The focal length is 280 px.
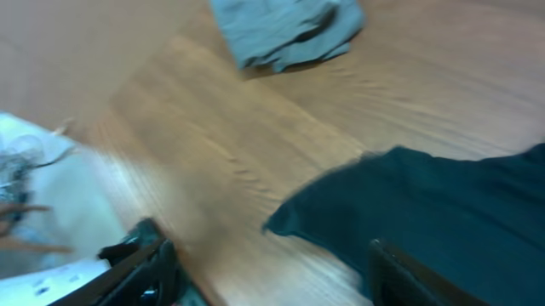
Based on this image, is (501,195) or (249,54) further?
(249,54)

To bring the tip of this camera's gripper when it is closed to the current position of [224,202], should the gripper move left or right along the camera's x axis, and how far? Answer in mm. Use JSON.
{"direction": "left", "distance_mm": 87}

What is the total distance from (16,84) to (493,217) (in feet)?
3.282

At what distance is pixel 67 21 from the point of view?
65.0 cm

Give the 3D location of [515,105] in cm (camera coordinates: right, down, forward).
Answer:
(38.1, -7.1, 42.4)

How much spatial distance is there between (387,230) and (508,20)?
0.434 metres

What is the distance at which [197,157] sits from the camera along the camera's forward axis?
592 mm

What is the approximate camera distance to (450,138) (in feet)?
1.430

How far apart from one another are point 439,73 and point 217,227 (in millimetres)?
487

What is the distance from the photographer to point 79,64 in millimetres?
714

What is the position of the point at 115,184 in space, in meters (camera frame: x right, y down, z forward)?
(-0.362, 0.076, 0.643)

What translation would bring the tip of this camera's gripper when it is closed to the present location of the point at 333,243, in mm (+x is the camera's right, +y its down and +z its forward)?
(97, 106, 328)

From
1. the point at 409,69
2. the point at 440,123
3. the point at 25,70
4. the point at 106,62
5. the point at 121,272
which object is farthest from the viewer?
the point at 106,62

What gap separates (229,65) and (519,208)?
1.993 ft

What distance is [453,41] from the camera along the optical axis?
1.652 feet

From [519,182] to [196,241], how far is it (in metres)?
0.517

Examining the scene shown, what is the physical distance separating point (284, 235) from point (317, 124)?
0.213m

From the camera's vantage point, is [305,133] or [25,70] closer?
[305,133]

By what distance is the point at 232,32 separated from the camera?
56.2 cm

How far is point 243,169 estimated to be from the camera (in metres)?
0.542

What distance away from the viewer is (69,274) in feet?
0.973

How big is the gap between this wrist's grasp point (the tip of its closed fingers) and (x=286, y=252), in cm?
37.8

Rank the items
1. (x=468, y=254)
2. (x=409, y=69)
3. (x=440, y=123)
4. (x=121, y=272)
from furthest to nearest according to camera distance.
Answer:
(x=409, y=69), (x=440, y=123), (x=468, y=254), (x=121, y=272)

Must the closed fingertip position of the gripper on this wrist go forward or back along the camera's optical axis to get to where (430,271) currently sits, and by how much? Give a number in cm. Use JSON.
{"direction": "back", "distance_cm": 2.6}

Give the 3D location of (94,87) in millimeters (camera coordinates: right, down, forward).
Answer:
(-490, -179, 767)

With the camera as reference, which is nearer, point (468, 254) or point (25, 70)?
point (468, 254)

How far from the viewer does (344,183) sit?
463mm
